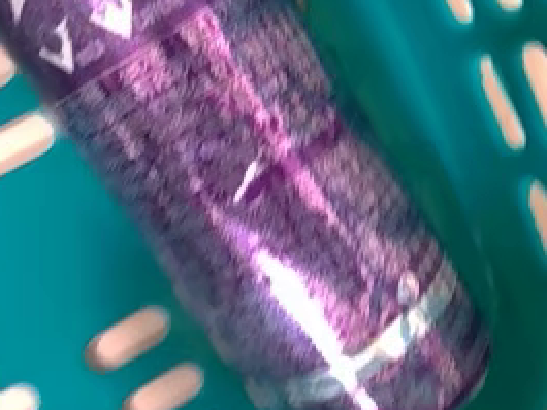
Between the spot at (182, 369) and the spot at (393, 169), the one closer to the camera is the spot at (393, 169).
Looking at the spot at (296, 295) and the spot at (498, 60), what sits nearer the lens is the spot at (296, 295).
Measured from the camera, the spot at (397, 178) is 7 inches away.
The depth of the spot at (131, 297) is 8 inches.
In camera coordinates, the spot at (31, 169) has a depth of 8 inches.
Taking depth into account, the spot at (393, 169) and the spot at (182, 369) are 3 inches apart.
